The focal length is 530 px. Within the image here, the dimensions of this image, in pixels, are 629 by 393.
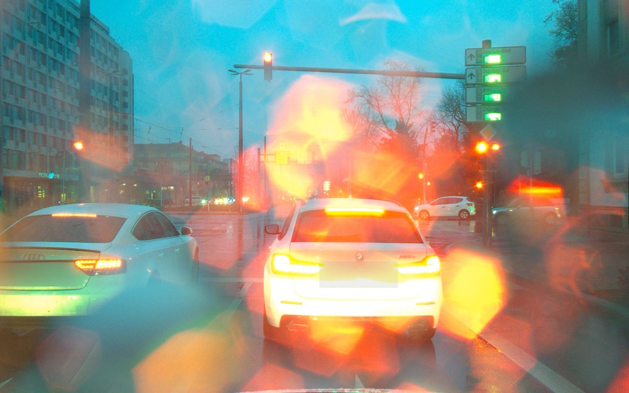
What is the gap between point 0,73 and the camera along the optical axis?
6612 cm

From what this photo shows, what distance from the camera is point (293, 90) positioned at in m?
68.3

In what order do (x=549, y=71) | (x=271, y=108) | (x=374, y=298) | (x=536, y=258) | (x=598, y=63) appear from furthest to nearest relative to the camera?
(x=271, y=108) → (x=598, y=63) → (x=549, y=71) → (x=536, y=258) → (x=374, y=298)

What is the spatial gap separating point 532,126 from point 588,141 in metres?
3.35

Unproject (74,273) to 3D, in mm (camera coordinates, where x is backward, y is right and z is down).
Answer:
(-5012, -2322, 722)

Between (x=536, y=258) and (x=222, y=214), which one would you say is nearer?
(x=536, y=258)

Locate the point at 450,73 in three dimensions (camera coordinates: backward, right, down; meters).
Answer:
(-16.44, 4.06, -3.55)

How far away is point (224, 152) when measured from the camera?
146 ft

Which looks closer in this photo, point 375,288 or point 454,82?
point 375,288

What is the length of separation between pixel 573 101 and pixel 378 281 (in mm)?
13289

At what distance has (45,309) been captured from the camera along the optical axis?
4.90 m

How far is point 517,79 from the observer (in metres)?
16.2

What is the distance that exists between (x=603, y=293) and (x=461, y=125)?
887 centimetres

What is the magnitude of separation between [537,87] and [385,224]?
42.5 feet

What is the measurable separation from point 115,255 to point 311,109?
6456 centimetres

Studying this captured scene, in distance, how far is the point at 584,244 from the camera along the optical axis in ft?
51.3

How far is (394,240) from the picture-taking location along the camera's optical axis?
4876 mm

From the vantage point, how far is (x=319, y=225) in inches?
195

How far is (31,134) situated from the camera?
72914 millimetres

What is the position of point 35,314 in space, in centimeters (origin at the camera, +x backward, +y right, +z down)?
(-486, -262, 106)

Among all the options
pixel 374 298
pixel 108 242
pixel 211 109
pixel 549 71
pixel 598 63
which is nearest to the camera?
pixel 374 298

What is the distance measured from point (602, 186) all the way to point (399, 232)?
15261 millimetres

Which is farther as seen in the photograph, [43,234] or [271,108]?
[271,108]
